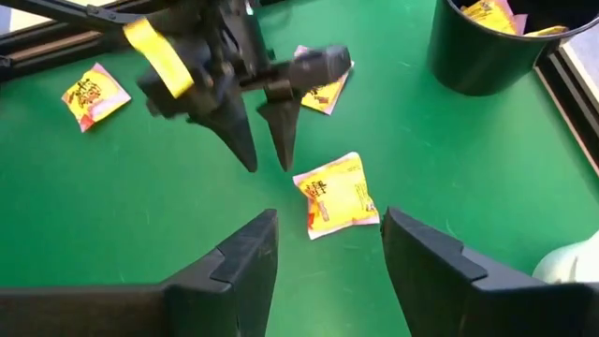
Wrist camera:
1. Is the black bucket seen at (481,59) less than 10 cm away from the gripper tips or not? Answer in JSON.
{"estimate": false}
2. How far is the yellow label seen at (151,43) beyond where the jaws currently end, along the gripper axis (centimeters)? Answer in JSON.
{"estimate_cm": 8.2}
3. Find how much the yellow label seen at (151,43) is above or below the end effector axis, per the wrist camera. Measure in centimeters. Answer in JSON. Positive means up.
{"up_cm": 6.2}
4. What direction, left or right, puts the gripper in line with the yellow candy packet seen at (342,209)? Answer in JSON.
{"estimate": "right"}
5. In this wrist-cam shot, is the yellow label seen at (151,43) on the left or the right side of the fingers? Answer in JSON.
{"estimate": "left"}
